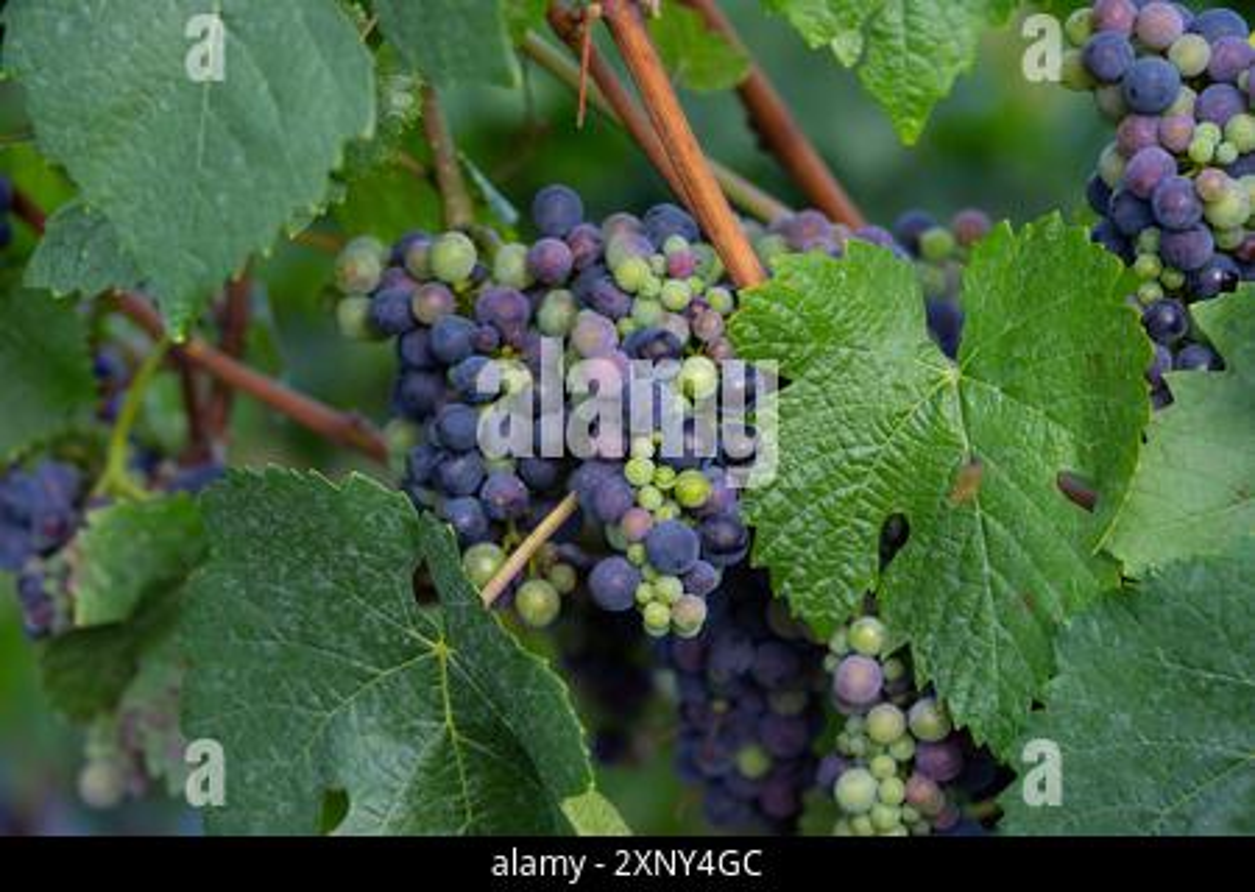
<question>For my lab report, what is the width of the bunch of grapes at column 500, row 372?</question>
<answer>10.4 centimeters</answer>
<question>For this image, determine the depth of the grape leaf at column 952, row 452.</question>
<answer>84.7 centimeters</answer>
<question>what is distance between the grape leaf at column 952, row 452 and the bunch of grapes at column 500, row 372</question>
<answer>12.5 centimeters</answer>
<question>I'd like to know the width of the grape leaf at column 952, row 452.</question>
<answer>12.9 centimeters</answer>
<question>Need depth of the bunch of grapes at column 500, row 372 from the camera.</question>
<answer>85.9 centimeters</answer>
